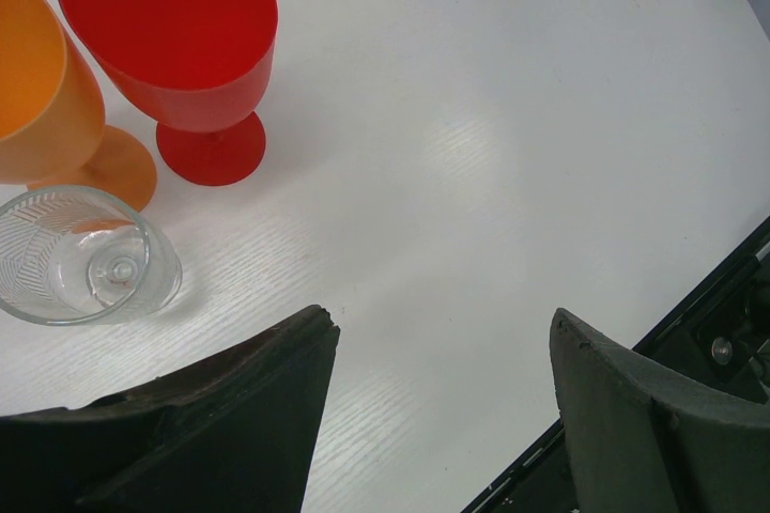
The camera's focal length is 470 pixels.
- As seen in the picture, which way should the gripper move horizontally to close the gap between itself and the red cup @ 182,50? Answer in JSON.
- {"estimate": "left"}
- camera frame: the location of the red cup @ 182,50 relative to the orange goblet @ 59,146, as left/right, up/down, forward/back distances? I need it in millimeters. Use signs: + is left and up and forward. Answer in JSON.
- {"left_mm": -53, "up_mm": 43, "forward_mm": 2}
